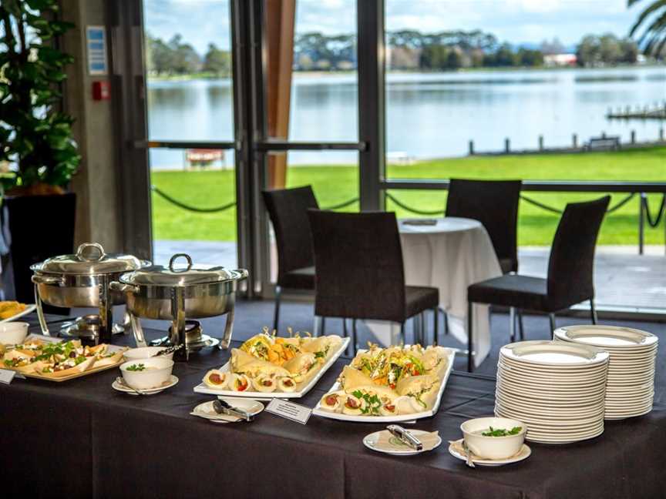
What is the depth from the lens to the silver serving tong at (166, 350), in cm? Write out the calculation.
Edge pixels: (152, 355), (181, 347)
True span across the view: about 8.1 cm
Span in the image = sqrt((181 - 152)^2 + (355 - 347)^2) = 30 px
Focal length: about 960 px
Depth = focal length * true span / span in the image = 960 * 8.1 / 30 = 259.2 cm
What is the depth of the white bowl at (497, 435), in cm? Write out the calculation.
Edge pixels: (460, 430), (526, 430)
True span across the view: about 12.4 cm
Span in the image = 526 - 460 = 66 px
Depth = focal length * true span / span in the image = 960 * 12.4 / 66 = 180.4 cm
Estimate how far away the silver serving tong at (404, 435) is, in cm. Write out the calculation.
Edge pixels: (387, 425), (422, 449)
True span across the view: about 8.4 cm
Span in the image = sqrt((422 - 387)^2 + (449 - 425)^2) = 42 px
Depth = focal length * true span / span in the image = 960 * 8.4 / 42 = 192.0 cm
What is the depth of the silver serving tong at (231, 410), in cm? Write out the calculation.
Edge pixels: (212, 404), (252, 417)
True span across the view: about 9.4 cm
Span in the image = sqrt((252 - 212)^2 + (417 - 404)^2) = 42 px
Depth = focal length * true span / span in the image = 960 * 9.4 / 42 = 214.9 cm
